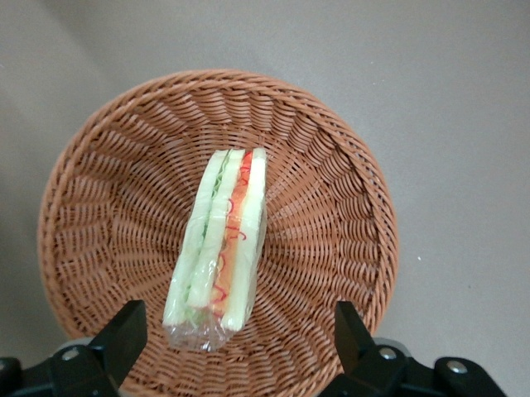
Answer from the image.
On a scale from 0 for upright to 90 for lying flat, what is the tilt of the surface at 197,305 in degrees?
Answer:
61
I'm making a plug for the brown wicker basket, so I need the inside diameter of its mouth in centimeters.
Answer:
26
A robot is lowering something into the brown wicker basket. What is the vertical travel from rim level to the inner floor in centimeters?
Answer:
5
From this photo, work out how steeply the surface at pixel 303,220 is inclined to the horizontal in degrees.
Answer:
3
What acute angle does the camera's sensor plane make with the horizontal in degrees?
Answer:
7
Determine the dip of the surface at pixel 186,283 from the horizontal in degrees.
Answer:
47
